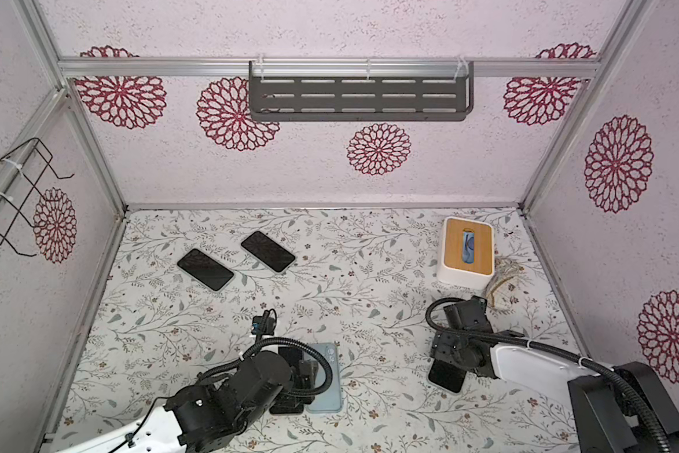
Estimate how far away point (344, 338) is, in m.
0.977
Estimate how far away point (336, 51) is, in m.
0.939
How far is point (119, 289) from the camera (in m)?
1.059
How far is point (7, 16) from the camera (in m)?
0.826
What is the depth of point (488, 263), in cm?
104.3
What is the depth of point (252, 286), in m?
1.065
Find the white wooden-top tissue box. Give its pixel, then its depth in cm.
(468, 245), 110.9 cm
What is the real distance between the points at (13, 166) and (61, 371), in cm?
47.0
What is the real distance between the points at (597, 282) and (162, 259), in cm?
106.1
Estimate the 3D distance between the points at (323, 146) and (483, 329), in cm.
61.8
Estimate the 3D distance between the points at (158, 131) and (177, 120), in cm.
6.1
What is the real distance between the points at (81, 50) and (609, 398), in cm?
109.6
